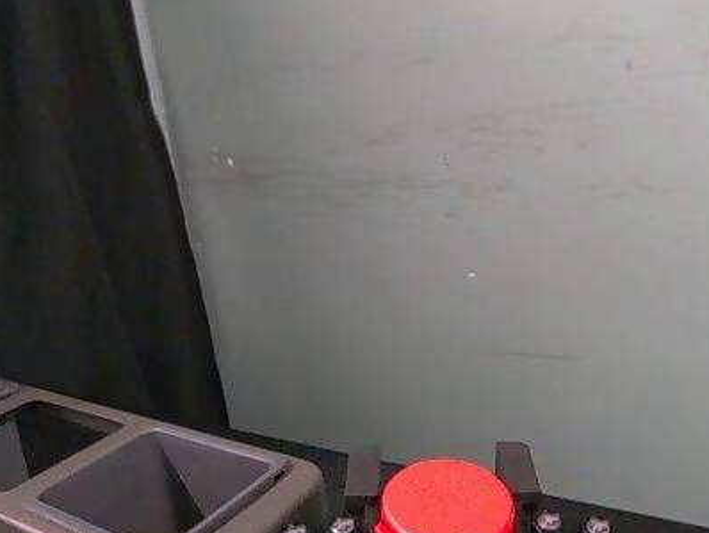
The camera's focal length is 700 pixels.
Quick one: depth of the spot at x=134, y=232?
93.6 centimeters

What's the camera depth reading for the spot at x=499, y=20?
66.2 centimeters

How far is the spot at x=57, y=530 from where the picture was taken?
20.4 centimeters

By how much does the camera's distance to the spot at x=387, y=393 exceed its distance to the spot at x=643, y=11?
29.2 centimeters

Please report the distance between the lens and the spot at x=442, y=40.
69.8 centimeters

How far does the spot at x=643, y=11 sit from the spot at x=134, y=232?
66.9 centimeters

